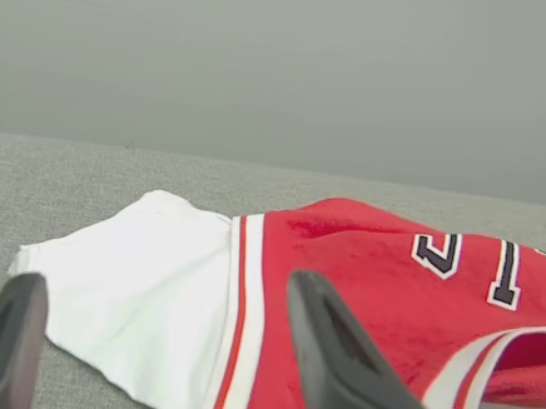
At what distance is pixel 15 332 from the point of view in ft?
0.27

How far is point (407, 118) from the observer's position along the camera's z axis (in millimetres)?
700

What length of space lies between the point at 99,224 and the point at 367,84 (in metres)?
0.43

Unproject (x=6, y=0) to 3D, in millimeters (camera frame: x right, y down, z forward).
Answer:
(-258, -203, 575)

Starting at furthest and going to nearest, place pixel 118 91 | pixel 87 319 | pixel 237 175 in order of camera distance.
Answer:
pixel 118 91 → pixel 237 175 → pixel 87 319

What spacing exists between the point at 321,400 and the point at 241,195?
1.016 ft

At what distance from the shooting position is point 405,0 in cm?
63.4

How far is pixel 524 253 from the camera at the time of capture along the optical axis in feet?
1.06

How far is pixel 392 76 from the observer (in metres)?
0.67

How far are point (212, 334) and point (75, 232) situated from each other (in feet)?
0.32

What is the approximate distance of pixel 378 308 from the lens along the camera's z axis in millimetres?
292

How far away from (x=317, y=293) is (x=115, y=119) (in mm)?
591

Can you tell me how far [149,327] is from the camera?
0.26 m

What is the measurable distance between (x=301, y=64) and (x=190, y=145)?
14.2 centimetres

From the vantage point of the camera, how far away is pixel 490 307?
305 mm

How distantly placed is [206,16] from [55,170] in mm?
306

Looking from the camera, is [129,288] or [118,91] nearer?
[129,288]

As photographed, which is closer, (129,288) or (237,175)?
(129,288)

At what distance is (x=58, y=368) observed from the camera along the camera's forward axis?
0.742 ft

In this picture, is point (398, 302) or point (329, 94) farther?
point (329, 94)

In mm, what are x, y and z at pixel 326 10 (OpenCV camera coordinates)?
(48, -187, 628)

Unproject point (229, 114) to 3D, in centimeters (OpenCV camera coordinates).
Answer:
(-4.8, -9.7, 67.0)

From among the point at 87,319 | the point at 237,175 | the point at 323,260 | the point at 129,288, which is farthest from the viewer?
the point at 237,175
